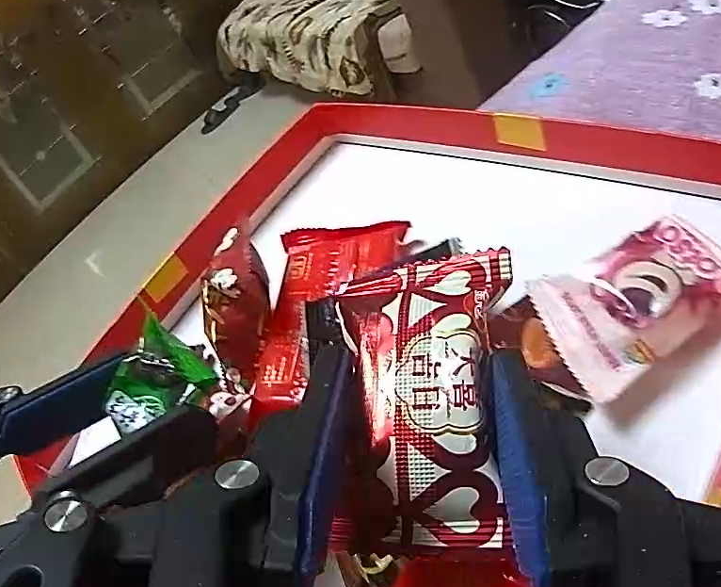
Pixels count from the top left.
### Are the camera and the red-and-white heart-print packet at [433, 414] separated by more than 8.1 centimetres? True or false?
True.

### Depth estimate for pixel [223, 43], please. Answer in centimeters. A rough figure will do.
245 centimetres.

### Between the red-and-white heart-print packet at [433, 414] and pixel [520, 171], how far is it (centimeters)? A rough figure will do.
18 centimetres.

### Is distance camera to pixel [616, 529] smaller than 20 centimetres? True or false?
True.

